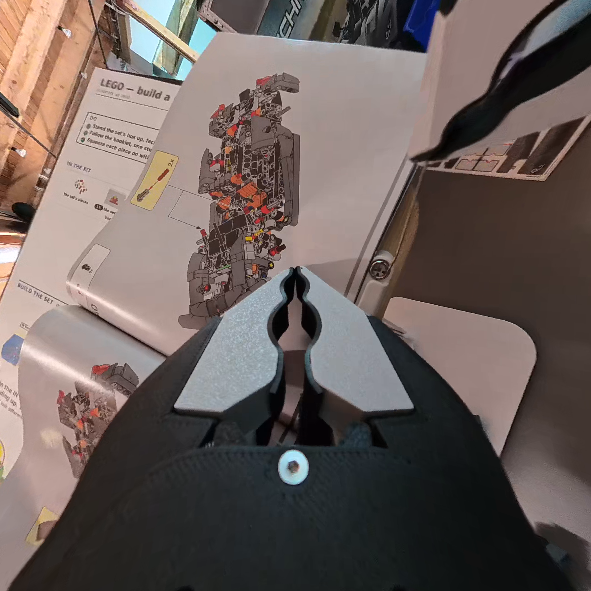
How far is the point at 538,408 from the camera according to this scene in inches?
7.70

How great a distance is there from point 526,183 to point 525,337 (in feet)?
0.519

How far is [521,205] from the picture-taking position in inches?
9.81

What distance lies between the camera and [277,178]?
164 mm

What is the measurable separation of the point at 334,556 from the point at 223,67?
0.273 metres

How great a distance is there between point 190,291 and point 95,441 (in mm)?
117

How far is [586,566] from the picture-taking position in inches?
6.19

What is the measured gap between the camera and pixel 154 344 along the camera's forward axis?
0.525 feet

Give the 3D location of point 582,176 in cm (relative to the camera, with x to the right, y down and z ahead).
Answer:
(25.2, -10.5, 21.8)

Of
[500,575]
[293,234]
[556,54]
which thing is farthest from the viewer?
[293,234]

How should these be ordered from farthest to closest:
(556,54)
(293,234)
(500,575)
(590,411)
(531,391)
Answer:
(531,391), (590,411), (293,234), (556,54), (500,575)

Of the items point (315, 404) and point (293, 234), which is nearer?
point (315, 404)

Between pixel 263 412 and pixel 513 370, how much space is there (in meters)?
0.243

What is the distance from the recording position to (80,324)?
17.0 centimetres

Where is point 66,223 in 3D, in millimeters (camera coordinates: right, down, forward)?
(-196, -62, 212)

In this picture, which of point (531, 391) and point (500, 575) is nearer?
point (500, 575)

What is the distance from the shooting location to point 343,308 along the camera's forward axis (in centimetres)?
10.0

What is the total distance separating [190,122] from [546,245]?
32.0cm

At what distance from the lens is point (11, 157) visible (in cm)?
428.8

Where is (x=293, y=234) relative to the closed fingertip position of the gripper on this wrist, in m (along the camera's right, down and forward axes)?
(-0.002, -0.023, 0.003)

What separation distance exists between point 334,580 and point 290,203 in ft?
0.522

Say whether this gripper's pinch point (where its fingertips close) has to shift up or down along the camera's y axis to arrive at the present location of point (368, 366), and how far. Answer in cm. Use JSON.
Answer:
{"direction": "down", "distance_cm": 3.7}

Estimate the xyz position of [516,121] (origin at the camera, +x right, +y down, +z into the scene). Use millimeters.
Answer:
(72, -57, 81)

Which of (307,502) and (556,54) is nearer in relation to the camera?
(307,502)

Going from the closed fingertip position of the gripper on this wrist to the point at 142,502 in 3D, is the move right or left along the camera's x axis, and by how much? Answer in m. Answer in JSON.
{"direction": "left", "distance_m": 0.028}

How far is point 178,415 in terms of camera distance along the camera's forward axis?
6.3 cm

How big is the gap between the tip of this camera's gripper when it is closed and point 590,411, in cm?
23.1
